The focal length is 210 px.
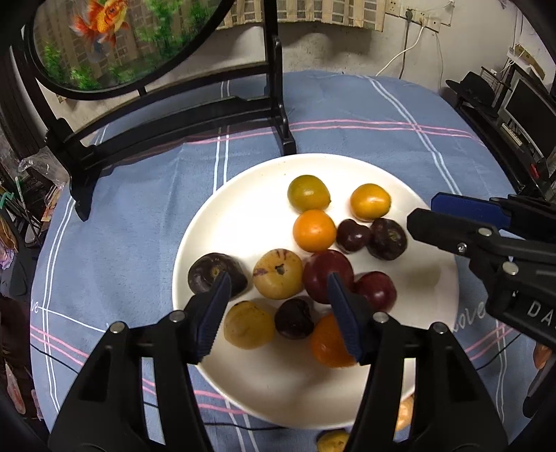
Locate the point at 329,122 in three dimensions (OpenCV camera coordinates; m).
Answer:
(0.076, -0.145, 0.287)

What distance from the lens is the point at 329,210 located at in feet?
0.70

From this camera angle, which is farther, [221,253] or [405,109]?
[405,109]

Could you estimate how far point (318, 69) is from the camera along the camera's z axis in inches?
29.85

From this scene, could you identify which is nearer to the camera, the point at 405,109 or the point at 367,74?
the point at 405,109

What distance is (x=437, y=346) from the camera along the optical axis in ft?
0.16

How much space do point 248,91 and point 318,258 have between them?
354mm

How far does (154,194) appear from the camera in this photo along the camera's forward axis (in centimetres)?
24.1

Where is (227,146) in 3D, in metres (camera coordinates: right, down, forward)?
(-0.071, -0.104, 0.284)

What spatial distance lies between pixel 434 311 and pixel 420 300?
0.062ft

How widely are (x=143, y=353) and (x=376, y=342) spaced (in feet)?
0.30

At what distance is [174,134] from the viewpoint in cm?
26.3

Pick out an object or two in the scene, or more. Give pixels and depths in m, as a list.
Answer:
- black stand [173, 121]: 0.250 m
- dark plum [294, 318]: 0.143 m
- white plate [243, 180]: 0.211 m

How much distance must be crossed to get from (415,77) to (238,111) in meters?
1.05

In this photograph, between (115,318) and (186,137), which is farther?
(186,137)

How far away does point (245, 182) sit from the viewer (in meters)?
0.21

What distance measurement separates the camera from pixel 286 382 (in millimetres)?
133

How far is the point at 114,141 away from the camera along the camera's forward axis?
0.788 ft
